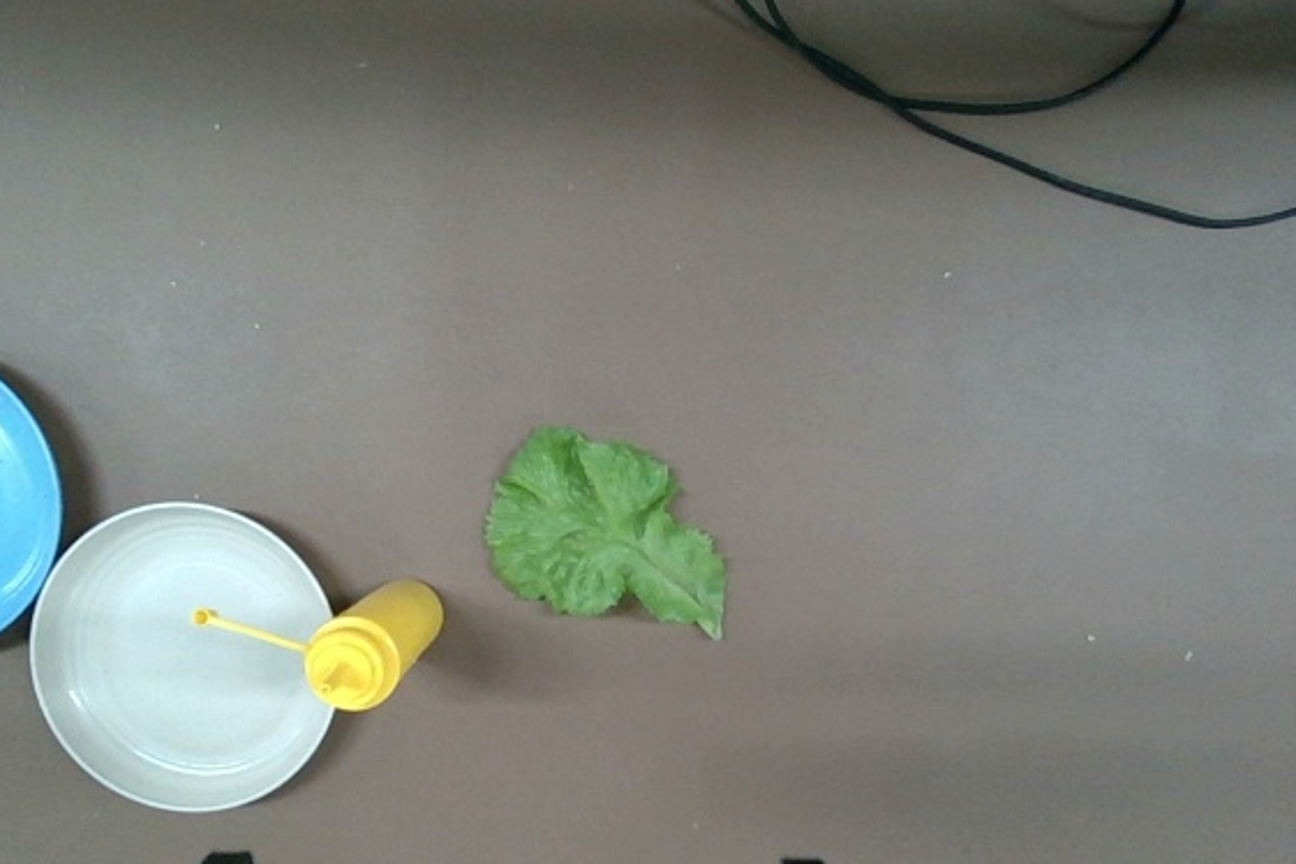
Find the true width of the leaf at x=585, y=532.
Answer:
0.141 m
